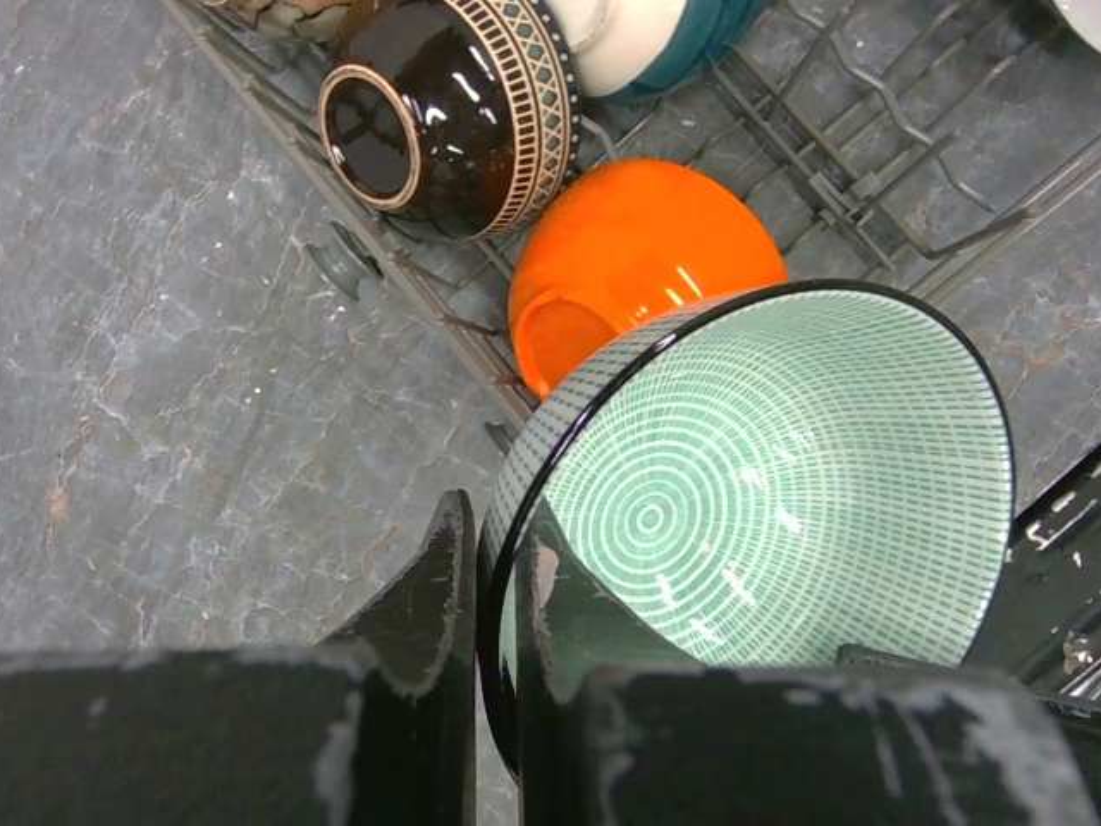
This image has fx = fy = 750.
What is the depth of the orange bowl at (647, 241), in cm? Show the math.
Actual size ≈ 8.8 cm
Edges: (510, 312), (739, 200)
Apparent size = sqrt((739 - 510)^2 + (312 - 200)^2) = 255 px
Distance from the camera = focal length * actual size / apparent size = 750 * 8.8 / 255 = 25.9 cm
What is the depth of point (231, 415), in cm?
38.2
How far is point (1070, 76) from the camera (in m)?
0.310
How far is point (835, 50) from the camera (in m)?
0.326
